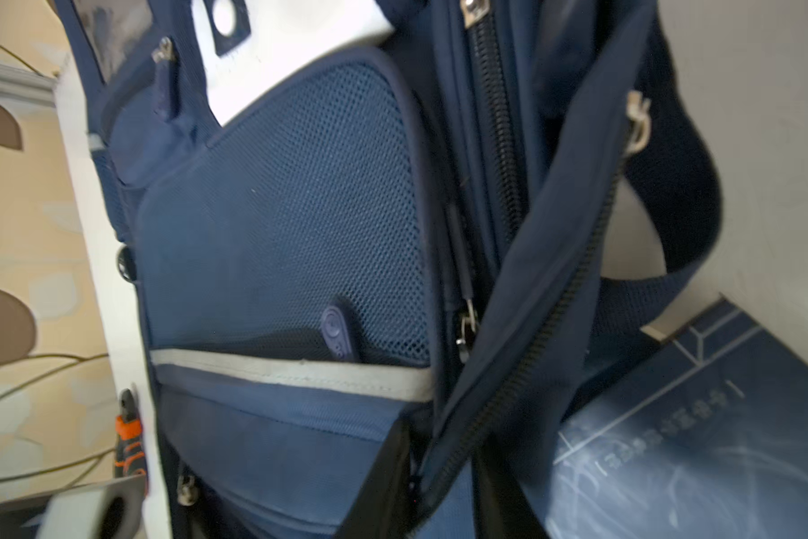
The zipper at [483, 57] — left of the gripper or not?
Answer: nope
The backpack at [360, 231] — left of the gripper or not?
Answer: yep
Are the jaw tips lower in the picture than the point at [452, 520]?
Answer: nope
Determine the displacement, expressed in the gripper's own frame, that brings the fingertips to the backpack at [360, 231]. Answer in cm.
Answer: 2.6cm to the left, then 5.2cm up, then 3.2cm forward
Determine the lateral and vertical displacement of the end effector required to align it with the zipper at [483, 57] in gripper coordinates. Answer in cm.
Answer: 1.2cm to the right, then 9.8cm up
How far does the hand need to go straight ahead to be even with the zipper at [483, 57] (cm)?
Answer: around 3.3cm
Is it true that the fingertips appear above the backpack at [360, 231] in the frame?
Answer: nope
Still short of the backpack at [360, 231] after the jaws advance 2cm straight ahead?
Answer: yep
